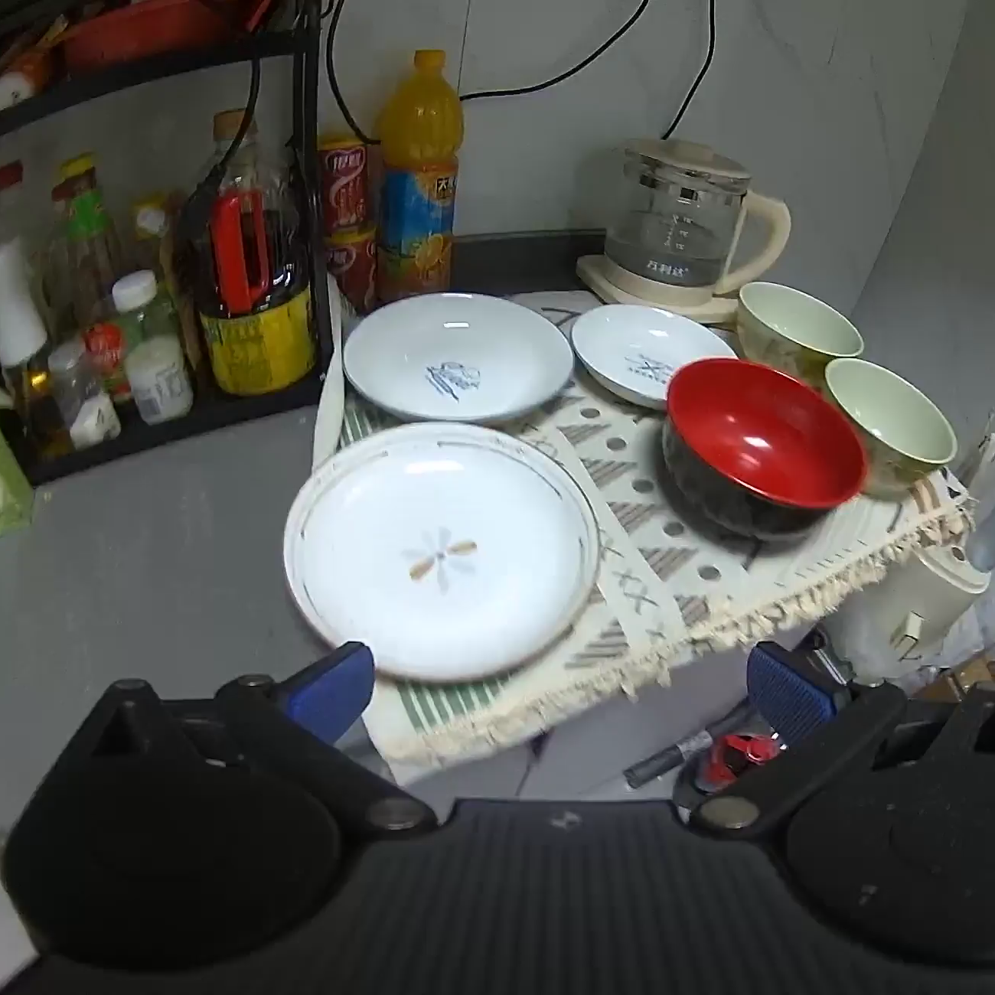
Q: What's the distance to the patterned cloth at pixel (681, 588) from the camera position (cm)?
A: about 38 cm
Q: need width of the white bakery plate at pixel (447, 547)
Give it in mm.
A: about 198 mm
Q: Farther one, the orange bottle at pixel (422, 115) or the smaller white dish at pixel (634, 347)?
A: the smaller white dish
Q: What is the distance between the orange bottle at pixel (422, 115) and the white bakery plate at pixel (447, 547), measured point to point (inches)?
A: about 16 in
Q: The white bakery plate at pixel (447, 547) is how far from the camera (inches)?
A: about 15 in
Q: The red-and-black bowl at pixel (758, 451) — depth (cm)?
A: about 47 cm
